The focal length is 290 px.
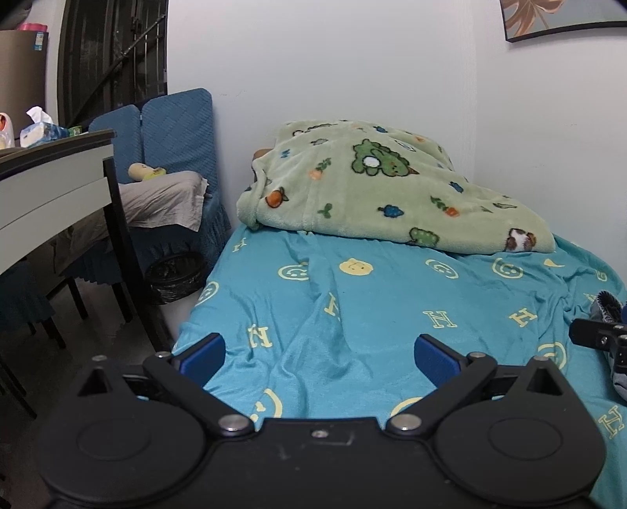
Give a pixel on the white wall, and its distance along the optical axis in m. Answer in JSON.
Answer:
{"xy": [333, 67], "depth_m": 1.029}

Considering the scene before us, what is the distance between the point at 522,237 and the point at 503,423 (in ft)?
2.353

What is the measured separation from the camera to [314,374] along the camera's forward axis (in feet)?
1.038

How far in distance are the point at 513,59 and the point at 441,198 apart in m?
0.789

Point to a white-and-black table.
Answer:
[51, 184]

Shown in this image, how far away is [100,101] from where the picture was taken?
40.78 inches

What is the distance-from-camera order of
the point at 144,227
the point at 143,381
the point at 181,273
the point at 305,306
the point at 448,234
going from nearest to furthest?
the point at 143,381
the point at 305,306
the point at 448,234
the point at 144,227
the point at 181,273

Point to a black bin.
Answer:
[174, 276]

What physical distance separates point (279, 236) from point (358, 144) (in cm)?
36.0

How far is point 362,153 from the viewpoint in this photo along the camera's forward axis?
766mm

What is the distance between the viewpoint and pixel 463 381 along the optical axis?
7.6cm

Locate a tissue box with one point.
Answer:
(41, 131)

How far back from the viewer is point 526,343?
0.362 meters

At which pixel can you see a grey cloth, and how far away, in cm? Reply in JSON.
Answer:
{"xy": [165, 200], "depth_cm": 80.2}

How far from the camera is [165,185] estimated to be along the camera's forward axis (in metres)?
0.816

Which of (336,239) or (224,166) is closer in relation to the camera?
(336,239)

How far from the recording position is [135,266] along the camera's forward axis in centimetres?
69.6

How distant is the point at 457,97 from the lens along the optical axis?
1.088m

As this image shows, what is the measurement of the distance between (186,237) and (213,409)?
3.135 feet

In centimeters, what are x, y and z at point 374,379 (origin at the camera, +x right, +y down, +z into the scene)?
(6.3, 12.8, 32.0)

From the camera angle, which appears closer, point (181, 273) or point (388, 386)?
point (388, 386)

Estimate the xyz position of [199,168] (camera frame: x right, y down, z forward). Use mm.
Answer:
(-509, -425, 1102)
